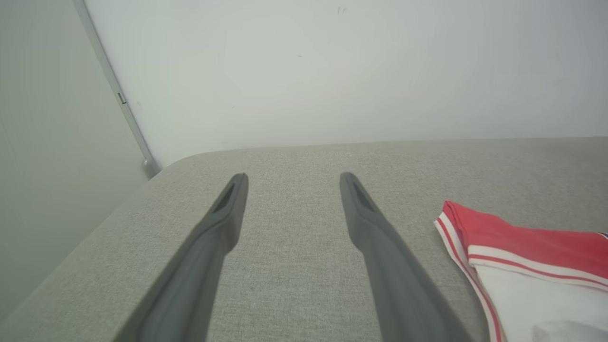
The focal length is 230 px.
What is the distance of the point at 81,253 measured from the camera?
29.3 centimetres

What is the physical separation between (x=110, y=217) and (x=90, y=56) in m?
0.519

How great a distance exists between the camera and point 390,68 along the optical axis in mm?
581

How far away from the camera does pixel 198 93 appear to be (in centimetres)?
68.3

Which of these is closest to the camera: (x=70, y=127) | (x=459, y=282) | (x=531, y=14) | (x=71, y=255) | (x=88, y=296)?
(x=459, y=282)

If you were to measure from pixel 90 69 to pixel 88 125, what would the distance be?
0.153m

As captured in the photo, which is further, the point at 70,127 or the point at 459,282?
the point at 70,127

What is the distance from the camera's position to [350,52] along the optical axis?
575 mm

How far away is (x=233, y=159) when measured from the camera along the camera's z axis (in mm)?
474

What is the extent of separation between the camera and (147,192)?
411mm

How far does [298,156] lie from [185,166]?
238 millimetres

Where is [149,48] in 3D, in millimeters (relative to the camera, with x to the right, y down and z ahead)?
(-423, -318, 631)

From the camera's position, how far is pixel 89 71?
23.66 inches

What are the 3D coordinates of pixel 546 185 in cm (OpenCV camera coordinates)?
(31.9, 3.0, 29.1)

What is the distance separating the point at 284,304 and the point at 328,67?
1.803 ft

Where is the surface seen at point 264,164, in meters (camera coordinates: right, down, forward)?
(-0.071, 0.002, 0.434)

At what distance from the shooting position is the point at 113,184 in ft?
2.229

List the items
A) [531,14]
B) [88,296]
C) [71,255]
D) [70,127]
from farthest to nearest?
[70,127]
[531,14]
[71,255]
[88,296]

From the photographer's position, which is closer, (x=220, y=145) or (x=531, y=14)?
(x=531, y=14)

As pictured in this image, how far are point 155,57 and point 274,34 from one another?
350mm

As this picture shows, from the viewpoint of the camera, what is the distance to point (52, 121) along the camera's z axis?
51.6 centimetres

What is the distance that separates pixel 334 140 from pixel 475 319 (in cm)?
55.7

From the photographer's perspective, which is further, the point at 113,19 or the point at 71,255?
the point at 113,19
